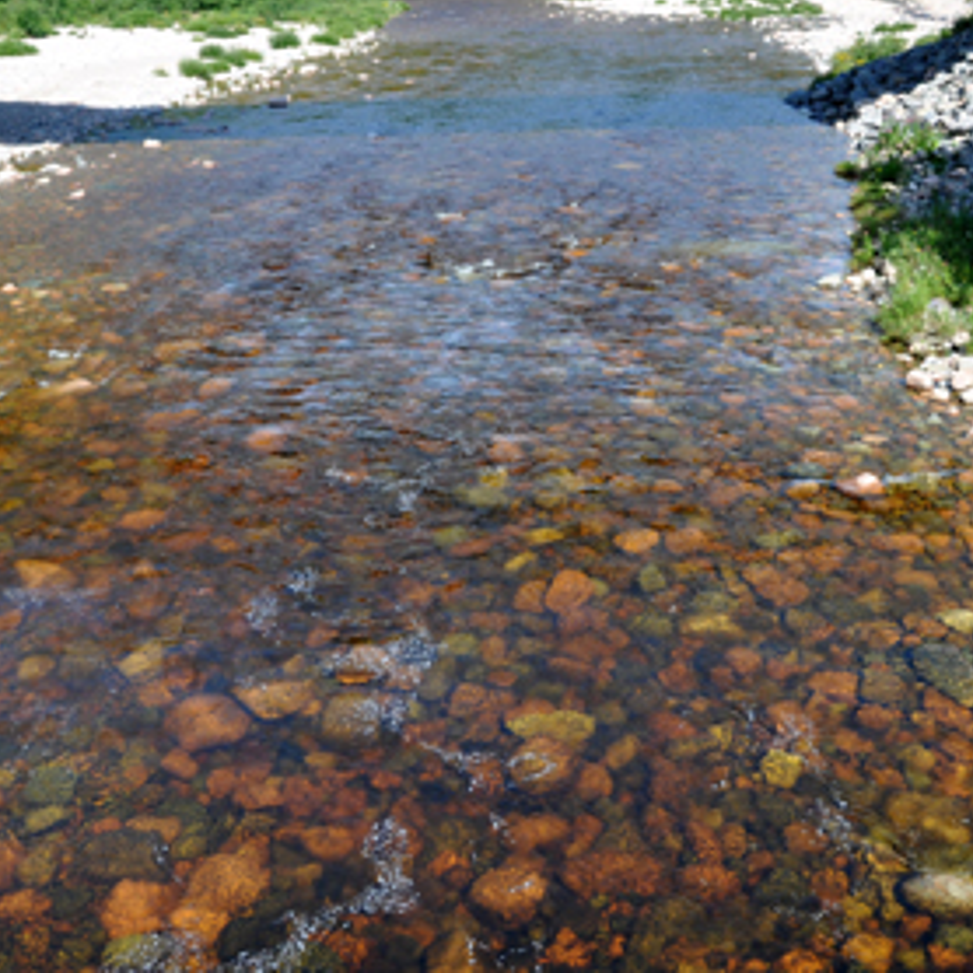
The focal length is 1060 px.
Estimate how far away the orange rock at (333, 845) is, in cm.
455.5
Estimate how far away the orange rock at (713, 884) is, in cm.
432.4
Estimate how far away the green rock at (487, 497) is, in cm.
740.6
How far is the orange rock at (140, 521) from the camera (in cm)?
716.4
